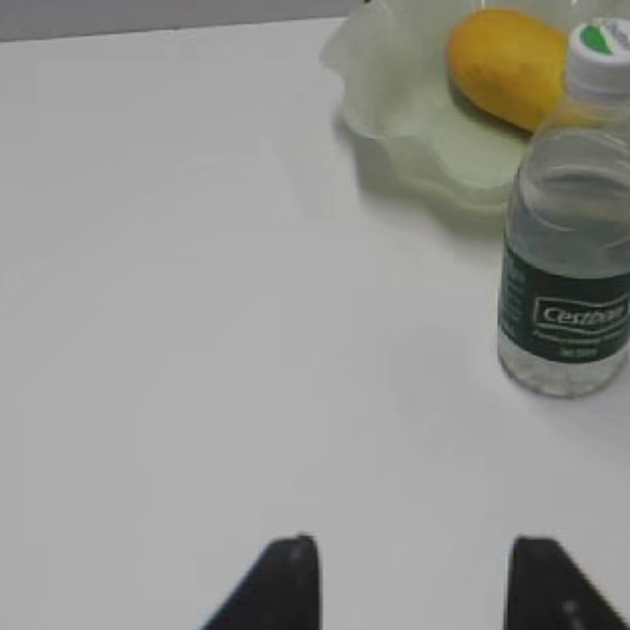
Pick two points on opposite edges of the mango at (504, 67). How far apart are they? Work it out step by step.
Physical size ≈ 6.1 cm
Opposite edges: (482, 113), (531, 16)
Apparent size = √((531 − 482)² + (113 − 16)²) = 109 px
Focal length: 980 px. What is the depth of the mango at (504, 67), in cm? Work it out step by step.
Distance = focal length × physical size / apparent size = 980 × 6.1 / 109 = 54.8 cm
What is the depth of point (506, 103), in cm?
57.2
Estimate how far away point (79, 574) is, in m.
0.390
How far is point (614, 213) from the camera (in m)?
0.380
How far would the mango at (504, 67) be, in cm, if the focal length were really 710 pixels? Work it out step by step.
Distance = focal length × physical size / apparent size = 710 × 6.1 / 109 = 39.7 cm
